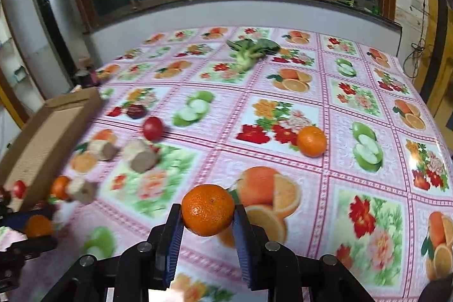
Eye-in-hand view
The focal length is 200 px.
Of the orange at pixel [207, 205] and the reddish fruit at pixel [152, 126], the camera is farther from the reddish fruit.
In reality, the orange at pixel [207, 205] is 3.0 cm wide.
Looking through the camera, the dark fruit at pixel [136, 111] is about 28.2 cm away.
